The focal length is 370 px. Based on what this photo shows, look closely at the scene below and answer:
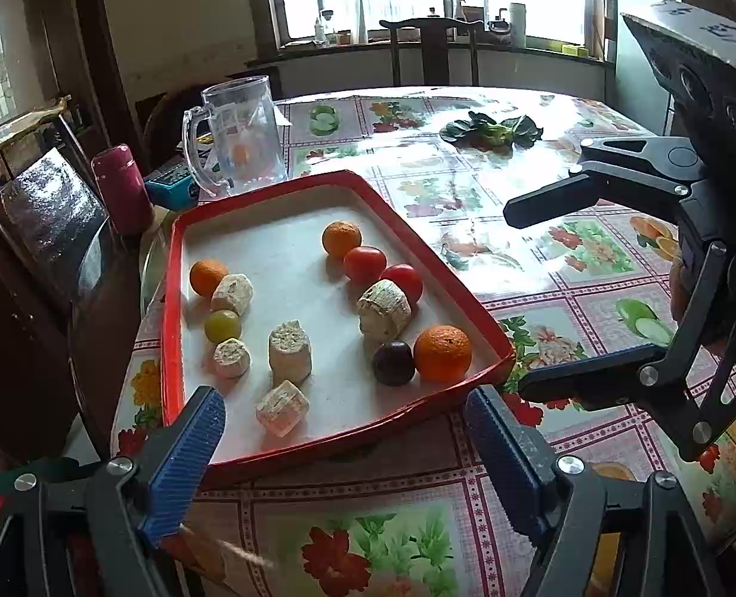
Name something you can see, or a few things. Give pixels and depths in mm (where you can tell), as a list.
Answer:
- maroon flask [120,189]: 418 mm
- green fruit [223,325]: 244 mm
- clear glass pitcher [238,139]
- dark plum [394,363]: 213 mm
- red-rimmed tray [172,282]: 279 mm

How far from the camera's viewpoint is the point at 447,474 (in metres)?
0.18

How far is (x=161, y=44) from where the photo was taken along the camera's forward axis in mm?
1249

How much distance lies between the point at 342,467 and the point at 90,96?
1739mm

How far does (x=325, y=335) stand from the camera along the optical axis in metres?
0.26

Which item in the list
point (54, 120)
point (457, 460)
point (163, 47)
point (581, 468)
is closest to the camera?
point (581, 468)

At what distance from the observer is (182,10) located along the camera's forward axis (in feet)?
3.83

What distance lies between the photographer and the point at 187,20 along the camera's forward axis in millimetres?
1211

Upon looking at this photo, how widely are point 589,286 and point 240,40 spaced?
5.904ft

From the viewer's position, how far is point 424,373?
0.693 feet

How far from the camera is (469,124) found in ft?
1.73

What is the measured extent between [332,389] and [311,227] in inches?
7.61

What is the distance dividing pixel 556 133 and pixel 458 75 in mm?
1155

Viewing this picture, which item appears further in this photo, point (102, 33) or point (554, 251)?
point (102, 33)

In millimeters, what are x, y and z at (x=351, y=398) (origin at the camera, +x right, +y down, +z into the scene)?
(-10, 61, 219)

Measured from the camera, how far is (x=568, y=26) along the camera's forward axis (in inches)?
53.23

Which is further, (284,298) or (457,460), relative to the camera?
(284,298)

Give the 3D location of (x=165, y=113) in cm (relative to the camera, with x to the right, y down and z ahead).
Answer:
(-102.3, -95.0, 149.8)
